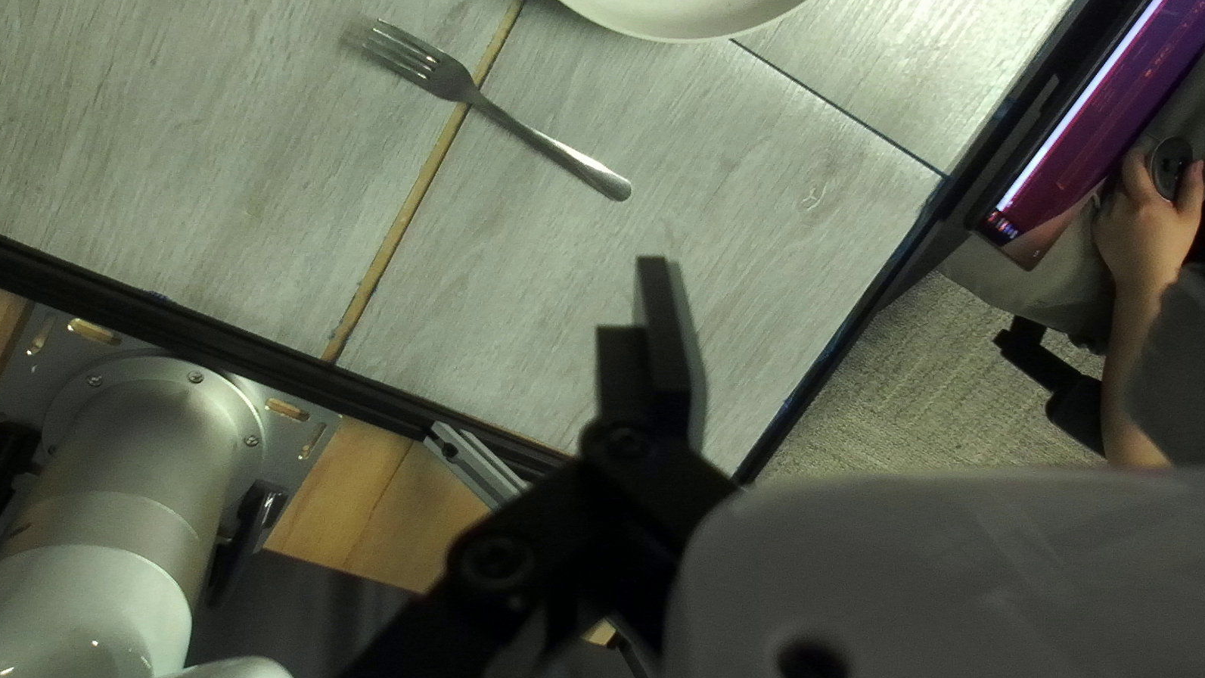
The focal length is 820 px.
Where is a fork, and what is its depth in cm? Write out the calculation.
Location: (420, 63)
Endpoints: (369, 33), (631, 186)
Size in pixels = sqrt((631 - 369)^2 + (186 - 33)^2) = 303 px
Physical size ≈ 17.7 cm
Depth = focal length * physical size / size in pixels = 820 * 17.7 / 303 = 47.9 cm
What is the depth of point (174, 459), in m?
0.423
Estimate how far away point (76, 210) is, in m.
0.454
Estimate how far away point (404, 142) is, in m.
0.474
